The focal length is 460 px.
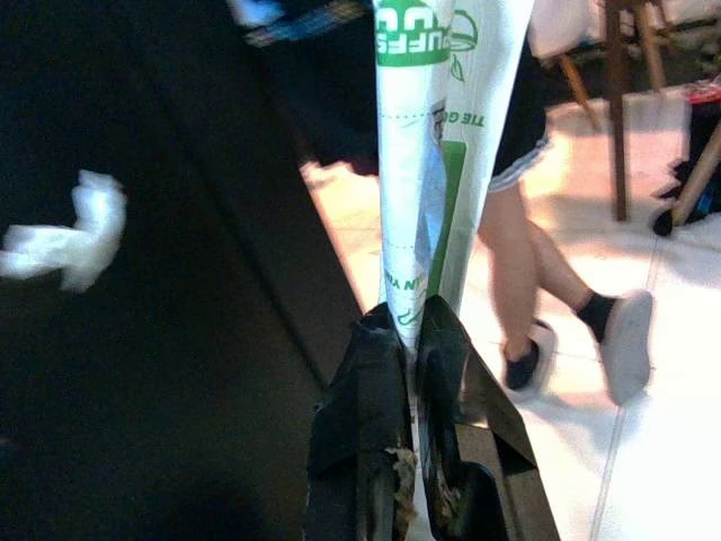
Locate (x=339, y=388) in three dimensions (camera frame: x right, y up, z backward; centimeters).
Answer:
(-0.3, -1.9, -7.2)

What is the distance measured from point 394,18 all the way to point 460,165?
4.3cm

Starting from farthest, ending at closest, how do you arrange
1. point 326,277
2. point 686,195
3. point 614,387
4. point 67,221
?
1. point 686,195
2. point 614,387
3. point 326,277
4. point 67,221

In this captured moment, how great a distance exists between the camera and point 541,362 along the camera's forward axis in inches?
42.05

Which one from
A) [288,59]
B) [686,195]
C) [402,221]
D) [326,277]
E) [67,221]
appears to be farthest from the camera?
[686,195]

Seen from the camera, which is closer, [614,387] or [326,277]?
[326,277]

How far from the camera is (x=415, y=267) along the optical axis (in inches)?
2.87

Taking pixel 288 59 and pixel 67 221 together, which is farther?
pixel 288 59

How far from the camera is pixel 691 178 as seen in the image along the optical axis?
4.231ft

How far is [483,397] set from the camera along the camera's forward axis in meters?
0.07

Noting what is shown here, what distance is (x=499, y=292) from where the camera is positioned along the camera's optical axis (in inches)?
36.93

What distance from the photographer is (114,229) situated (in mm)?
492

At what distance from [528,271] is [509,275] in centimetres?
3.9

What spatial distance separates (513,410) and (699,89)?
53.55 inches

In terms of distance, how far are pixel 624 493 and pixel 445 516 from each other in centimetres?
98.0

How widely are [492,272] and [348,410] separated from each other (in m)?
0.90

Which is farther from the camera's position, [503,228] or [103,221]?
[503,228]

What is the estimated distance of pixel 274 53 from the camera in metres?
0.63

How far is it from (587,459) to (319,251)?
0.67 m

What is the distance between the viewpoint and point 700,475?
2.678 feet

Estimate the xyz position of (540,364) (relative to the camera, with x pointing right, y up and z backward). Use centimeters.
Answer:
(42.0, -22.8, -106.3)

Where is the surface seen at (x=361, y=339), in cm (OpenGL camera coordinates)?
(0.0, -1.2, -7.7)

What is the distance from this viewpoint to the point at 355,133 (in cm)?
68.3
